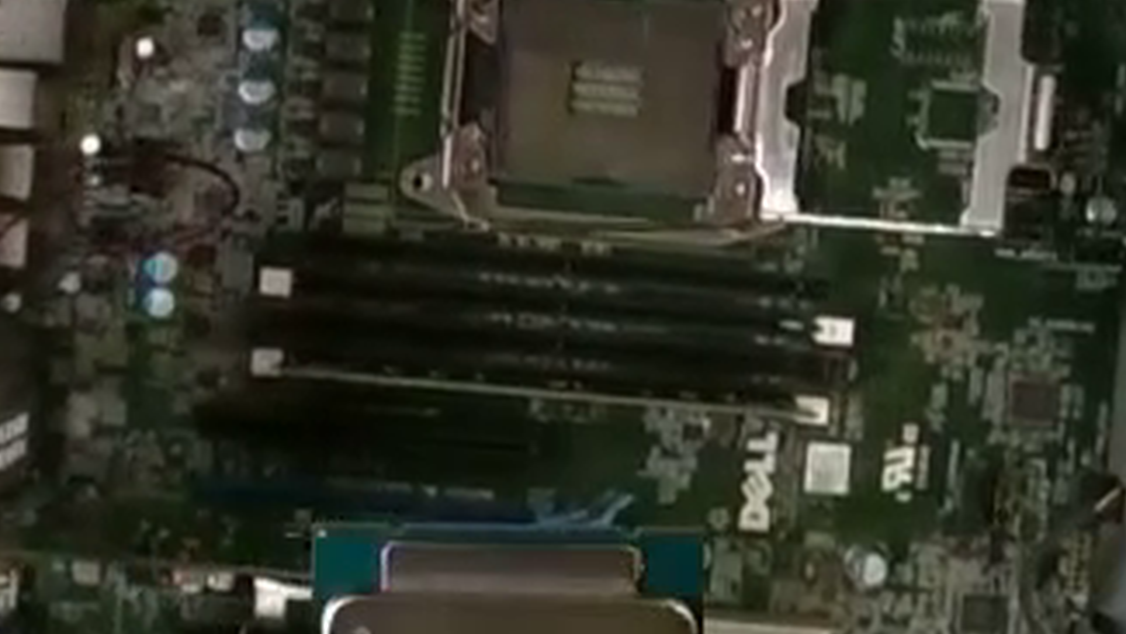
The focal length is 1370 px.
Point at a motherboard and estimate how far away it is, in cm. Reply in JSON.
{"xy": [556, 129], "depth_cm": 36.1}
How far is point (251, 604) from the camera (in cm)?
36.7
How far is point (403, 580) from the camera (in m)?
0.157
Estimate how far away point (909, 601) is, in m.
0.368
